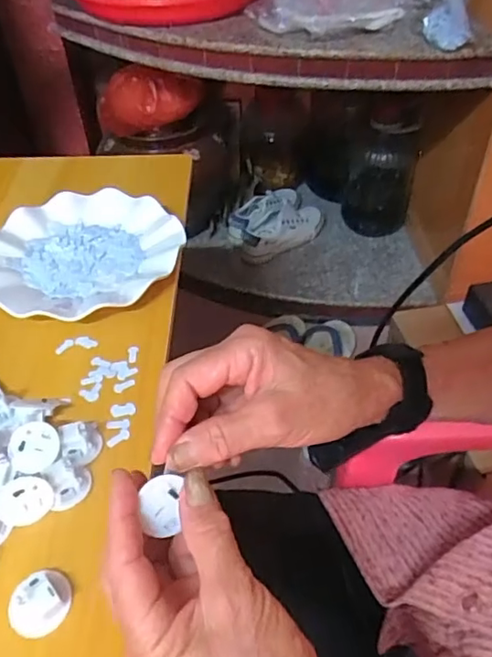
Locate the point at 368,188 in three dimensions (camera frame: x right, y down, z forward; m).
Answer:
(0.290, -0.334, 1.279)

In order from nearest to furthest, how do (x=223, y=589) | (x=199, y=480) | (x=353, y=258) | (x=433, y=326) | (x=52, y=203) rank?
(x=223, y=589), (x=199, y=480), (x=52, y=203), (x=433, y=326), (x=353, y=258)

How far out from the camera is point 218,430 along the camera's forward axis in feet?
0.979

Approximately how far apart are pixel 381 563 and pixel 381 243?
1.000m

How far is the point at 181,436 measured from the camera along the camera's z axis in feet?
0.988

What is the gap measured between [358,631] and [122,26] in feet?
3.098

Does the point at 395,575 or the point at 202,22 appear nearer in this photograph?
the point at 395,575

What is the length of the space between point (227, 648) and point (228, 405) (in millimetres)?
132

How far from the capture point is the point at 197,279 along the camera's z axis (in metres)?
1.208

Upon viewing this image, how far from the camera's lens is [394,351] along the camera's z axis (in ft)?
1.127

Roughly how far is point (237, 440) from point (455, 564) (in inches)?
7.00

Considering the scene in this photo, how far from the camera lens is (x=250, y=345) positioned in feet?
1.001

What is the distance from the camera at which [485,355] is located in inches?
15.14

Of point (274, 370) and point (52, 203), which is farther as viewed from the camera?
point (52, 203)

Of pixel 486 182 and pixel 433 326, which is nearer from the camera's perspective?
pixel 433 326

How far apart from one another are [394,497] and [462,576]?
0.436ft

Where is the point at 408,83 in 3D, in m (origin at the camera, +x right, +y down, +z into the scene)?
(0.253, -0.381, 0.827)

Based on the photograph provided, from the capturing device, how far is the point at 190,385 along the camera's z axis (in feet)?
1.001

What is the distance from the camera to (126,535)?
0.282m

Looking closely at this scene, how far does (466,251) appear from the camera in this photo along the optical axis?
3.522ft

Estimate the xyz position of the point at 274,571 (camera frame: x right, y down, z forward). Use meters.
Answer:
(0.022, 0.186, 0.438)

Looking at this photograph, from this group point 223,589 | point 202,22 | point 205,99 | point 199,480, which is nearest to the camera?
point 223,589

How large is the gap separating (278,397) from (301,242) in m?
1.046
